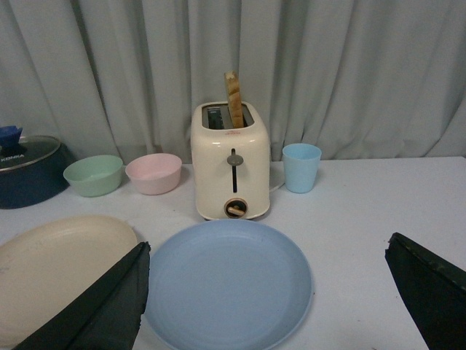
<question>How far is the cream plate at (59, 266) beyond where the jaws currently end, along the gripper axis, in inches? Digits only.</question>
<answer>9.2</answer>
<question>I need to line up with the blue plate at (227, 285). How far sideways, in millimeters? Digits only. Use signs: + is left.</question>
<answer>17</answer>
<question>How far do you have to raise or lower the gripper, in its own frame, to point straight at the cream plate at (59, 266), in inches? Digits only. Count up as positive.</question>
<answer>-10.4</answer>
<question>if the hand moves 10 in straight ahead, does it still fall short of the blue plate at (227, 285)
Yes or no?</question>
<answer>no</answer>
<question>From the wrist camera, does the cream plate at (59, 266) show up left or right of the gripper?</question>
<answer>left</answer>
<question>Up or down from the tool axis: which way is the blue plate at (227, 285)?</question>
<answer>down</answer>
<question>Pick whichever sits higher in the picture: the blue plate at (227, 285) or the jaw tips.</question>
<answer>the jaw tips</answer>
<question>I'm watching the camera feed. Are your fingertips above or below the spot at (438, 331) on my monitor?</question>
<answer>above</answer>
